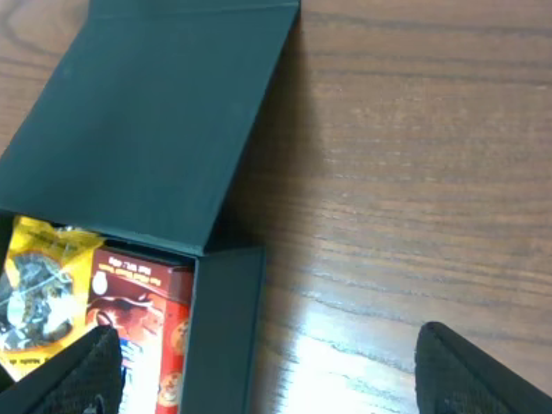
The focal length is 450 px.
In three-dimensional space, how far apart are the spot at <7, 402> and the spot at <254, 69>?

25.6 centimeters.

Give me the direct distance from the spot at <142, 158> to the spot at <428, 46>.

18.8 centimeters.

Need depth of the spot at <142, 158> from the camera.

28.5 centimeters.

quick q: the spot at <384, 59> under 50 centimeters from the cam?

Yes.

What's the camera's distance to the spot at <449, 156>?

26.5 centimeters.

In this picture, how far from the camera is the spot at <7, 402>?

6.2 centimeters.

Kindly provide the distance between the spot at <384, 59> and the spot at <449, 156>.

7.3 centimeters.

